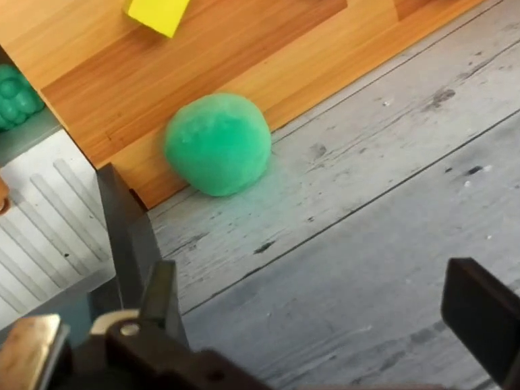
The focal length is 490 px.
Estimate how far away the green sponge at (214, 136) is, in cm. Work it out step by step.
True size ≈ 6.6 cm
Edge pixels: (195, 101), (242, 189)
Apparent size = √((242 - 195)² + (189 - 101)²) = 100 px
Distance from the camera = focal length × true size / apparent size = 490 × 6.6 / 100 = 32.3 cm
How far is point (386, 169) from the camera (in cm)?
28.1
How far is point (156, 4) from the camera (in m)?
0.292
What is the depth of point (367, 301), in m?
0.222
